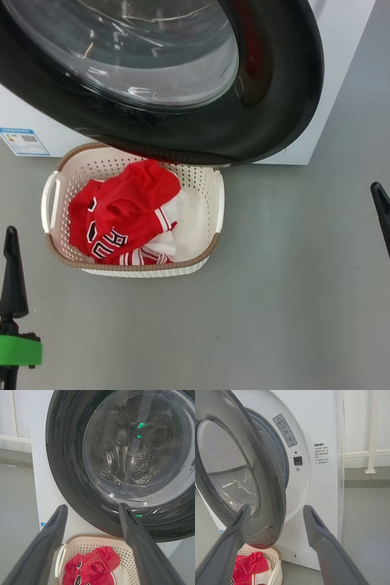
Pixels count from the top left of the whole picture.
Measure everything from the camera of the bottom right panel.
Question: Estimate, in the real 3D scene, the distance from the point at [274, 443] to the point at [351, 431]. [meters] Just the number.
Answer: 0.854

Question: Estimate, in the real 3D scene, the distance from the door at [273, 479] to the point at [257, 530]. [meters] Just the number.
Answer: 0.175

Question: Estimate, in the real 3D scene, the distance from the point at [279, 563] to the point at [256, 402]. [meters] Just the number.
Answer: 0.474

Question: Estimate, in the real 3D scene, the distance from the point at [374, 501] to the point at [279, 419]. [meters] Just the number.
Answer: 0.838

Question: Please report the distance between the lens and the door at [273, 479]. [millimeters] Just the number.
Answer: 204

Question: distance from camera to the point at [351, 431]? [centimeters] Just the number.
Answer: 99.9

